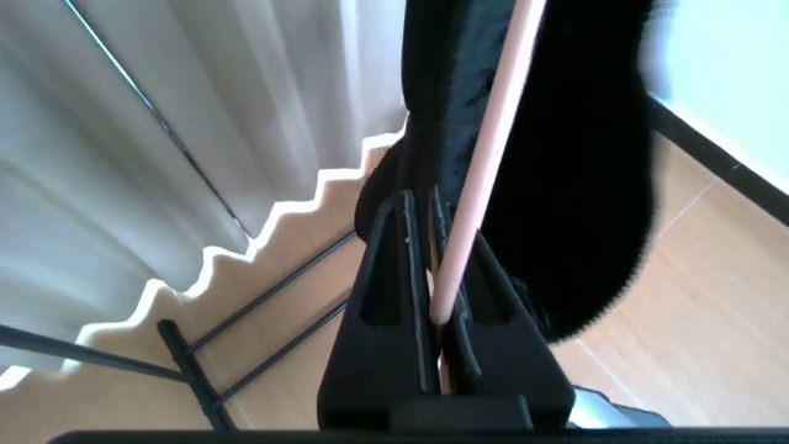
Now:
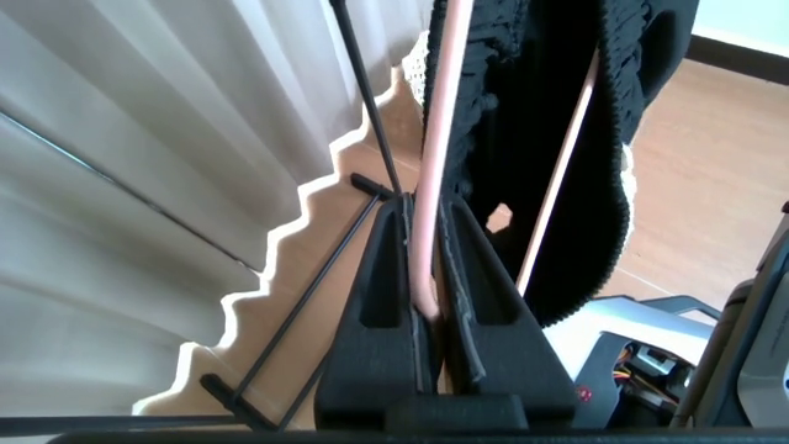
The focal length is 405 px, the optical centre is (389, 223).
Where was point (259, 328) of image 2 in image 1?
[232, 292]
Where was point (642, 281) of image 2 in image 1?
[618, 383]
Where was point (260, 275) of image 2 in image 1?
[251, 241]
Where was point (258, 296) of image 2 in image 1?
[241, 259]
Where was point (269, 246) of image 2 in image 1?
[270, 216]
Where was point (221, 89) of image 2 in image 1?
[287, 53]
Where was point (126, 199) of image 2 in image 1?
[157, 127]
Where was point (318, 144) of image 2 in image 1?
[355, 137]
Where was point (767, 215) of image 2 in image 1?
[752, 359]
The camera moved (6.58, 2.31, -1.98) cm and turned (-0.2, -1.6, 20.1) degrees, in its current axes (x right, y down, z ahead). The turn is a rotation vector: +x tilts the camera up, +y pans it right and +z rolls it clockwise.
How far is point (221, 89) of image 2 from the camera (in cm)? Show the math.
In image 1: (287, 53)
Lens distortion: small
With the camera's turn undone = (287, 53) rotated by (0.2, 1.6, -20.1) degrees = (247, 96)
Disparity in x = 247 - 221 = 26 px
Pixels from centre = 247 - 389 = -142 px
Depth = (focal length × move right - pixels from centre × move ahead) / disparity = (405 × 6.58 - (-142) × (-1.98)) / 26 = (2664.9 - 281.16) / 26 = 2383.74 / 26 = 91.7 cm
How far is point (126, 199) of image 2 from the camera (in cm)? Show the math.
In image 1: (157, 127)
Lens distortion: small
With the camera's turn undone = (157, 127) rotated by (0.2, 1.6, -20.1) degrees = (153, 209)
Disparity in x = 153 - 126 = 27 px
Pixels from centre = 153 - 389 = -236 px
Depth = (focal length × move right - pixels from centre × move ahead) / disparity = (405 × 6.58 - (-236) × (-1.98)) / 27 = (2664.9 - 467.28) / 27 = 2197.62 / 27 = 81.4 cm
